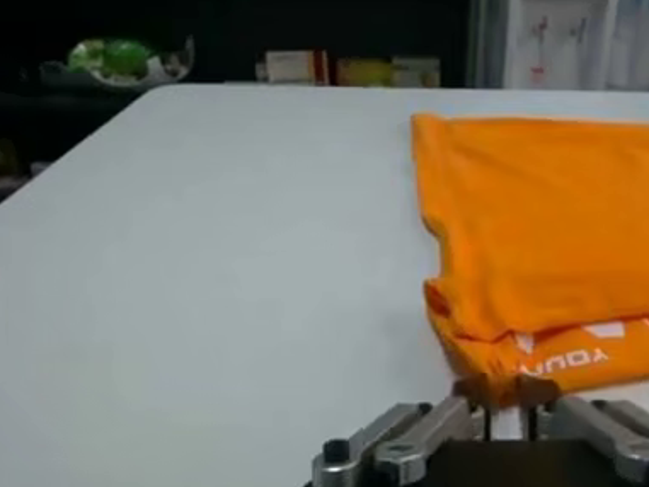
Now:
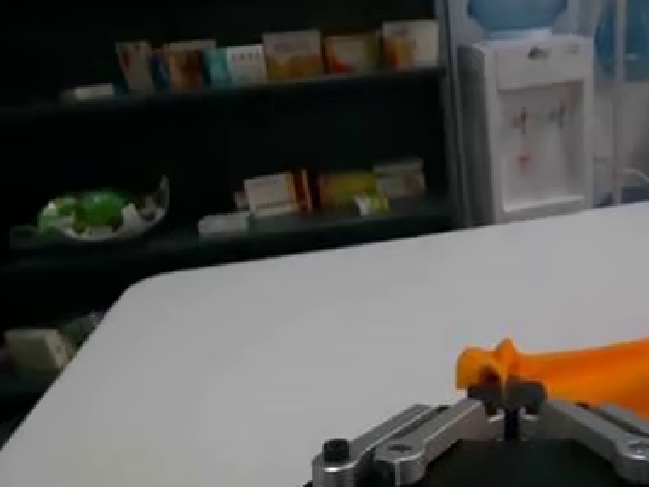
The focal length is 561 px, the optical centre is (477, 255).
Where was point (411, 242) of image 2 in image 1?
[399, 92]
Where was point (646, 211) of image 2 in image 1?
[608, 98]
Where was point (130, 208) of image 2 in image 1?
[155, 60]
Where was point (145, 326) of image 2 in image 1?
[165, 114]
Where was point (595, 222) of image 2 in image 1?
[561, 99]
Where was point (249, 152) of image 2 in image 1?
[274, 25]
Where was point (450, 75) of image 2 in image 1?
out of view
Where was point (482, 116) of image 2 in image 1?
[504, 21]
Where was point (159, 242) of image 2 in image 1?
hidden
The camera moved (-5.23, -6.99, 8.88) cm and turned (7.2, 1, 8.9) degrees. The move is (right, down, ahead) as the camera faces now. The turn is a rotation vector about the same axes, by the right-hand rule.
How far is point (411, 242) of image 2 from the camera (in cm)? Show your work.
Same point in image 1: (399, 92)
Lens distortion: small
Without the rotation = (399, 92) rotated by (-7.2, -1, -8.9) degrees = (373, 180)
Parallax in y = 180 - 242 = -62 px
Pixels from centre = 180 - 255 = -75 px
Depth = (focal length × move down - pixels from centre × move ahead) / parallax = (561 × (-6.99) - (-75) × 8.88) / (-62) = (-3921.39 - (-666)) / (-62) = -3255.39 / (-62) = 52.5 cm
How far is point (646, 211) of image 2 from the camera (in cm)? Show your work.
Same point in image 1: (608, 98)
Lens distortion: small
Without the rotation = (608, 98) rotated by (-7.2, -1, -8.9) degrees = (575, 155)
Parallax in x = 575 - 646 = -71 px
Pixels from centre = 575 - 477 = 98 px
Depth = (focal length × move right - pixels from centre × move ahead) / parallax = (561 × (-5.23) - 98 × 8.88) / (-71) = (-2934.03 - 870.24) / (-71) = -3804.27 / (-71) = 53.6 cm
